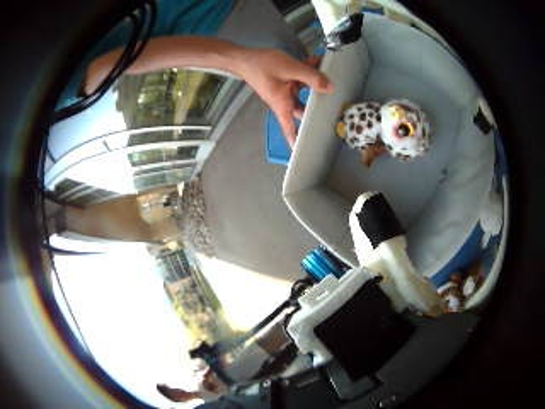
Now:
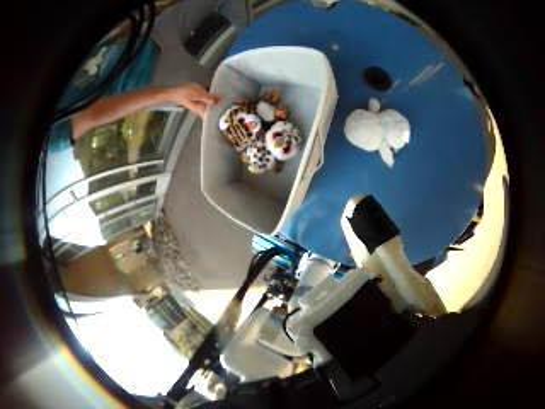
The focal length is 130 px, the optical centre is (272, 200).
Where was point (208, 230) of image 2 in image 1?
[240, 208]
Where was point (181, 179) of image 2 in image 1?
[224, 151]
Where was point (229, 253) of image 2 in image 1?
[254, 236]
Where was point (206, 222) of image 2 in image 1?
[241, 200]
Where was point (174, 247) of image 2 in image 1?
[201, 213]
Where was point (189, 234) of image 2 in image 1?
[220, 205]
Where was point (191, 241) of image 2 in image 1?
[220, 212]
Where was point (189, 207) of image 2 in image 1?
[227, 180]
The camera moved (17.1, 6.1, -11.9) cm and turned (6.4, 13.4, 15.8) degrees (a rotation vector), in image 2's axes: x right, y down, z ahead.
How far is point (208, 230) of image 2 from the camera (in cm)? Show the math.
Match in image 1: (240, 208)
Lens distortion: small
Without the rotation = (240, 208) rotated by (-6.4, -13.4, -15.8) degrees = (211, 238)
Shift in y = 238 - 230 = 8 px, too small to triangulate
Estimated depth: about 220.1 cm
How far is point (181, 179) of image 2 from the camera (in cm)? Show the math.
Match in image 1: (224, 151)
Lens distortion: too large to triangulate
Estimated depth: about 222.0 cm
